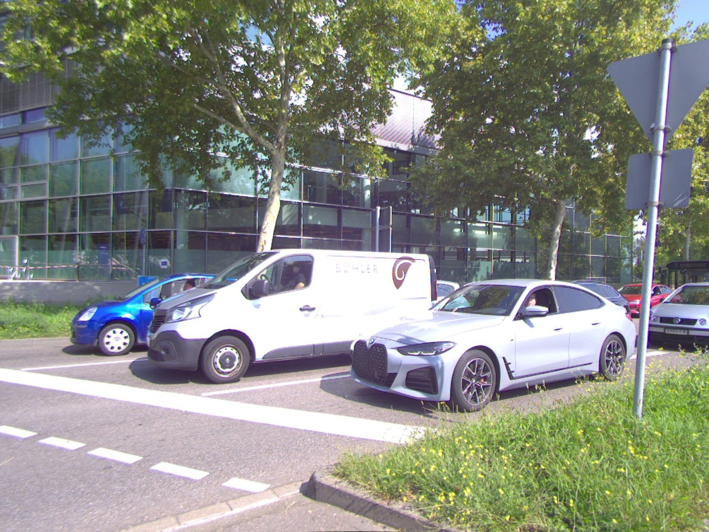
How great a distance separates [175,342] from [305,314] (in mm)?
1883

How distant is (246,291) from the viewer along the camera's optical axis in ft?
20.7

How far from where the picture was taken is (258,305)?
636 centimetres

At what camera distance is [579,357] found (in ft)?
19.7

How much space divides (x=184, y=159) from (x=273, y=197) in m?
3.62

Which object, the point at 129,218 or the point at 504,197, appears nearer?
the point at 504,197

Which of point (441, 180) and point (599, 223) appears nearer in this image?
point (441, 180)

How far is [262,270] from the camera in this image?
257 inches

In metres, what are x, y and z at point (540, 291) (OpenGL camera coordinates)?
(2.68, -0.35, -6.26)

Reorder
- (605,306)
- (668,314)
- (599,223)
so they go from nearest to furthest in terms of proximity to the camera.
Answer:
(605,306) → (668,314) → (599,223)

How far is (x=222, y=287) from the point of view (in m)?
6.19

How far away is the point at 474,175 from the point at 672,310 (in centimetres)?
1179

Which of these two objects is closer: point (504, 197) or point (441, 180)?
point (441, 180)

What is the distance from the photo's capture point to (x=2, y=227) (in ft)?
98.7

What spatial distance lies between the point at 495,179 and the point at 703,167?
13.1 metres

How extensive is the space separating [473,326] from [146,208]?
36742mm

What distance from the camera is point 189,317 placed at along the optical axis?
19.5 ft

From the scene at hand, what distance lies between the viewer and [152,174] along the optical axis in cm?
1584

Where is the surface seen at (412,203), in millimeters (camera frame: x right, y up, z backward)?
(4720, 4844, -35331)

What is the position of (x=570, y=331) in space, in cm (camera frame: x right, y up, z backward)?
(289, -85, -582)

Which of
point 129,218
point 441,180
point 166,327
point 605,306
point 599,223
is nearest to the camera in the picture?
point 166,327

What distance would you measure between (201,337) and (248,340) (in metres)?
0.73

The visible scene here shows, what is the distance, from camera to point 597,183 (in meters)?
23.0
